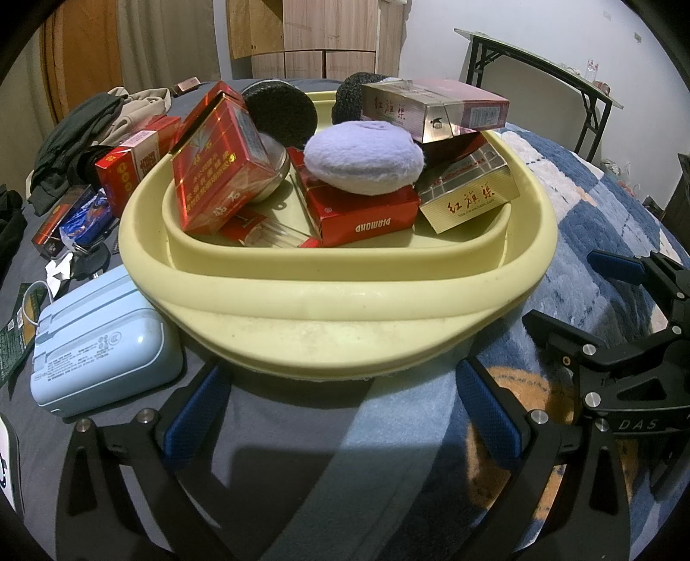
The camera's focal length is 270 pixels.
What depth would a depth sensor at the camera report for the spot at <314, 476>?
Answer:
That's 0.082m.
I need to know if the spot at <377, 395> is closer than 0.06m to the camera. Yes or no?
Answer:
no
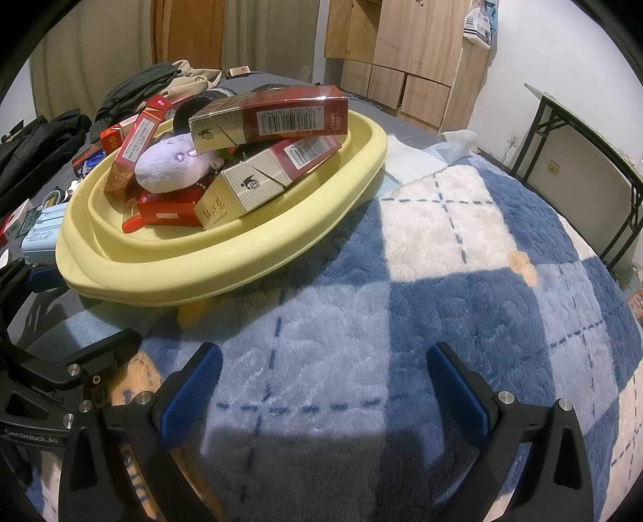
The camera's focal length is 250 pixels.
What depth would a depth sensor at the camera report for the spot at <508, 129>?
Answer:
That's 1.271m.
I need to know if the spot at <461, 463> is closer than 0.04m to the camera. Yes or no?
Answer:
no
